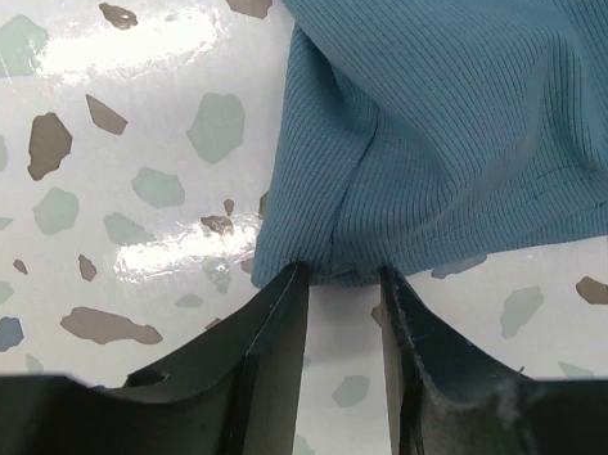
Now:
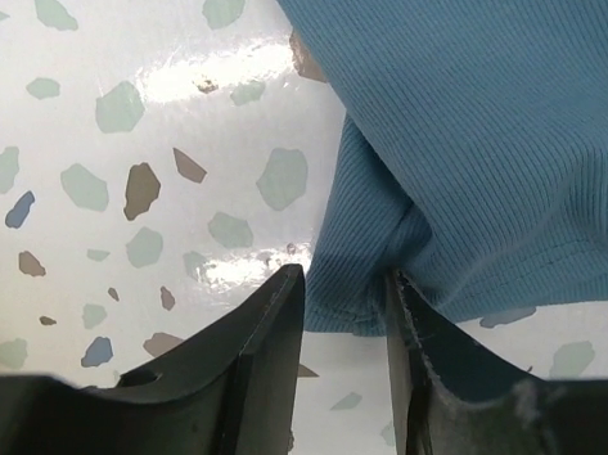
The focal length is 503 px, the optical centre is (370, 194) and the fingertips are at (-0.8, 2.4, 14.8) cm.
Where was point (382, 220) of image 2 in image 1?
[340, 161]
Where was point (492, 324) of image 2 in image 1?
[444, 274]
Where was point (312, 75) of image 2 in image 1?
[247, 9]
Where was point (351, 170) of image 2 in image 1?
[302, 108]
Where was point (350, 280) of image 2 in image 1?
[307, 235]
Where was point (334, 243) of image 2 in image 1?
[291, 193]
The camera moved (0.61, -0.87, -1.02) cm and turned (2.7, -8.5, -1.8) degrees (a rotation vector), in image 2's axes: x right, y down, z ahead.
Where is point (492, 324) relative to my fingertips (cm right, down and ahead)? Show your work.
Match in image 1: (444, 274)
Lens distortion: small
Without the rotation = (444, 274) rotated by (-2.7, 8.5, 1.8) degrees = (520, 305)
Disparity in x = 520 - 492 = 28 px
Pixels from centre = 520 - 370 = 150 px
Depth = (focal length · move right - pixels from centre · move ahead) / disparity = (503 · 0.61 - 150 · (-1.02)) / 28 = (306.83 - (-153)) / 28 = 459.83 / 28 = 16.4 cm
Right of the camera = (x - centre x) · depth / focal length = (492 - 370) · 16.4 / 503 = 4.0 cm
Down from the camera = (y - centre y) · depth / focal length = (324 - 194) · 16.4 / 503 = 4.2 cm
Offset = (right, down, depth) - fingertips = (4.0, 4.2, 16.4) - (-0.8, 2.4, 14.8) = (4.8, 1.8, 1.6) cm
Between the fingers? no
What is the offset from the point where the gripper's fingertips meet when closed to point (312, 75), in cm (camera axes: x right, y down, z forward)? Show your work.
Match in image 1: (247, 9)
Lens distortion: small
Without the rotation = (247, 9) rotated by (-2.7, 8.5, 1.8) degrees = (330, 37)
Disparity in y = 37 - 75 = -38 px
Pixels from centre = 37 - 194 = -157 px
Depth = (focal length · move down - pixels from centre · move ahead) / disparity = (503 · (-0.87) - (-157) · (-1.02)) / (-38) = (-437.61 - 160.14) / (-38) = -597.75 / (-38) = 15.7 cm
Right of the camera = (x - centre x) · depth / focal length = (312 - 370) · 15.7 / 503 = -1.8 cm
Down from the camera = (y - centre y) · depth / focal length = (75 - 194) · 15.7 / 503 = -3.7 cm
Offset = (right, down, depth) - fingertips = (-1.8, -3.7, 15.7) - (-0.8, 2.4, 14.8) = (-1.0, -6.1, 0.9) cm
Between the fingers? no
